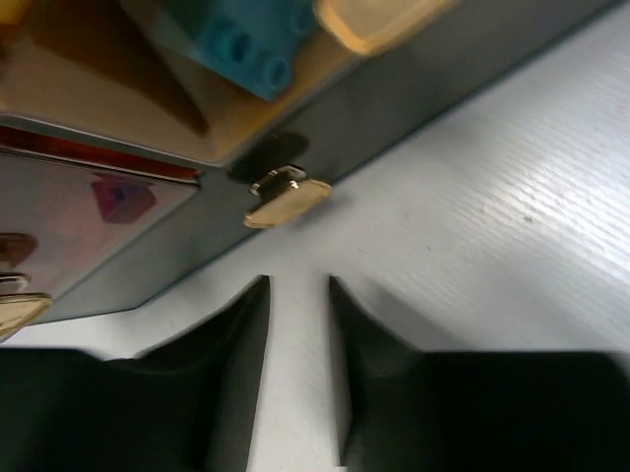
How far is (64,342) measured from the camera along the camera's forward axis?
1.053 ft

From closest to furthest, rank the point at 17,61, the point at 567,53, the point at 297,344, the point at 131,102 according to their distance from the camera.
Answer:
the point at 17,61 < the point at 131,102 < the point at 567,53 < the point at 297,344

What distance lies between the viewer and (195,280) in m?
0.25

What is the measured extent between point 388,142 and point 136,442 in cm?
16.2

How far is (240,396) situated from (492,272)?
0.406 feet

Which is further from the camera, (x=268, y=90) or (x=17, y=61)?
(x=268, y=90)

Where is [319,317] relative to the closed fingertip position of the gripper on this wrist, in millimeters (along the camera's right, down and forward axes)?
(8, 24, 57)

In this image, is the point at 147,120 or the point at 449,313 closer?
the point at 147,120

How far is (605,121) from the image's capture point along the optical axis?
14.8 cm

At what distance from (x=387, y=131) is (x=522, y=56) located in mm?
61

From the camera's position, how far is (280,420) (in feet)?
0.71

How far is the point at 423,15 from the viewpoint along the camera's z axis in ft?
0.25

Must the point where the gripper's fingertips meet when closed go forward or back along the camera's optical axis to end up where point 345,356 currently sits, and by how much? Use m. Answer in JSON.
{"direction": "back", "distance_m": 0.074}

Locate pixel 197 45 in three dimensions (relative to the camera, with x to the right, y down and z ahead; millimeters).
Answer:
(-28, -47, 91)

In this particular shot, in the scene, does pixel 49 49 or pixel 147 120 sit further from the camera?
pixel 147 120

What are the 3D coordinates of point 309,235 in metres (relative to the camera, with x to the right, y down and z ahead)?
(-0.003, -0.004, 0.211)

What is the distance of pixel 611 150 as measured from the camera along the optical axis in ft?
0.48

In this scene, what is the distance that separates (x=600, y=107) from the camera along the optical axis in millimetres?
149

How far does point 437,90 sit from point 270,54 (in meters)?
0.08

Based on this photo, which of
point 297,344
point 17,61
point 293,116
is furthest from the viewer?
point 297,344

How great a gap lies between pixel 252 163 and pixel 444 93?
0.08 metres

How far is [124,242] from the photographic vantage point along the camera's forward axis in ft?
0.50

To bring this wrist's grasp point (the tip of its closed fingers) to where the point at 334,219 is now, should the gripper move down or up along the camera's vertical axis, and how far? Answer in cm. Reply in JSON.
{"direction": "up", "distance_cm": 2.8}

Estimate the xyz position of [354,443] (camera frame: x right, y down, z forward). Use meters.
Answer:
(0.007, 0.035, 0.065)

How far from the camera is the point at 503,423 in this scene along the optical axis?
0.03 metres

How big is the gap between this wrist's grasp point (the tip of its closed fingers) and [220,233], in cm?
6.7

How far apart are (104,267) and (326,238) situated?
0.349ft
